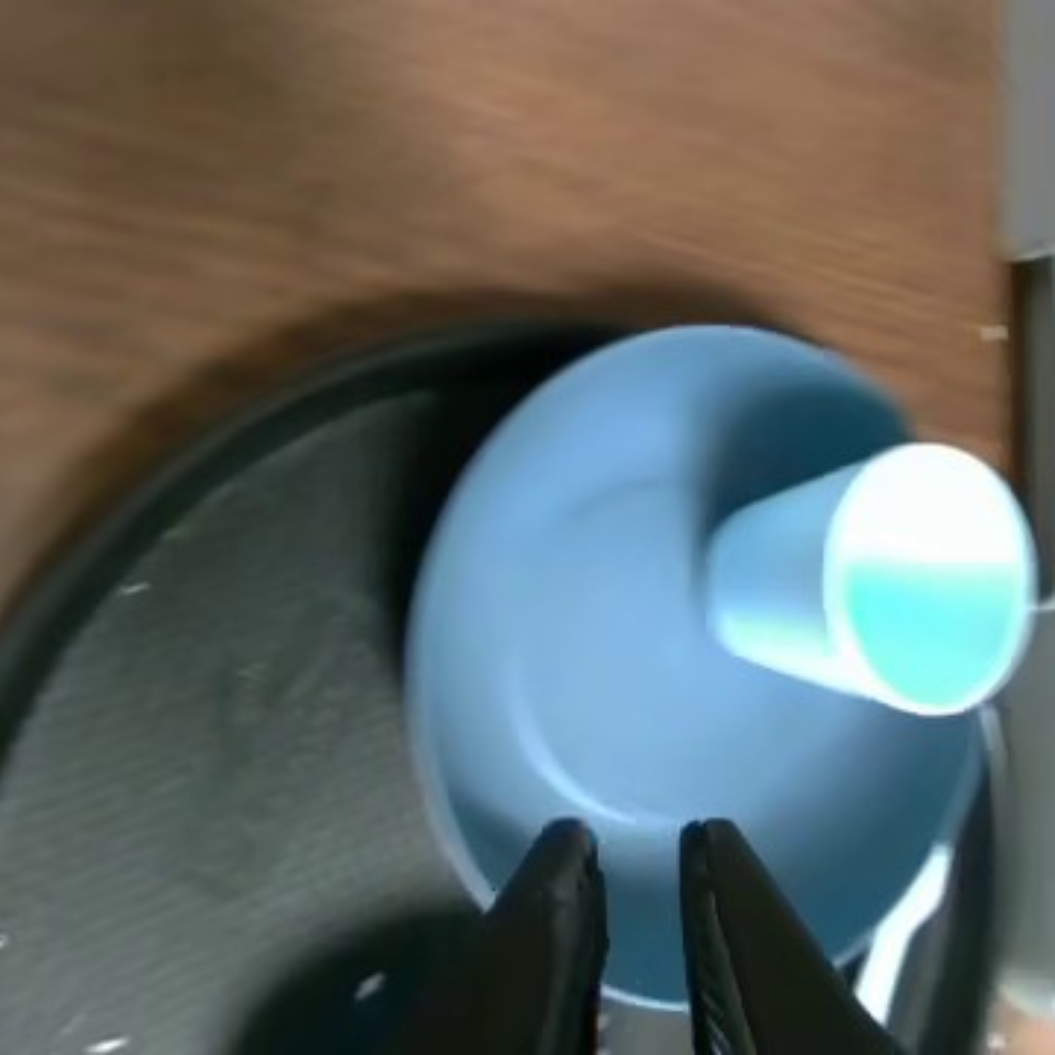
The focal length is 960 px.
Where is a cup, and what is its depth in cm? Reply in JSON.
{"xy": [874, 590], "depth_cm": 31.4}
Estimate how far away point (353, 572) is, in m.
0.280
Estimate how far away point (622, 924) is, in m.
0.290
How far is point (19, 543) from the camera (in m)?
0.244
